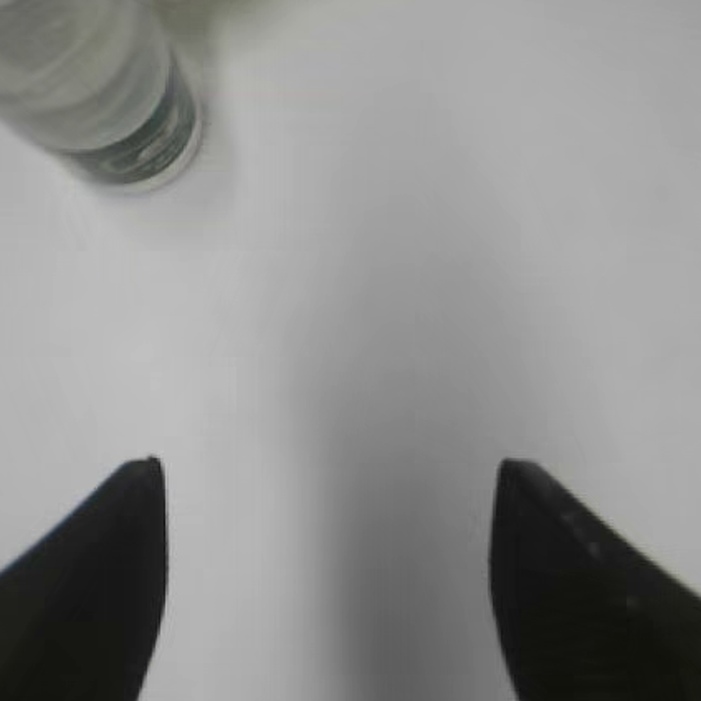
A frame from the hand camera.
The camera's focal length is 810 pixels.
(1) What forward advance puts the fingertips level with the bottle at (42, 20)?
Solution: 130 millimeters
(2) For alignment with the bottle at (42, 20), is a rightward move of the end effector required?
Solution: no
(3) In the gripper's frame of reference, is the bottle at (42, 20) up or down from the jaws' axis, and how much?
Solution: up 68 millimeters
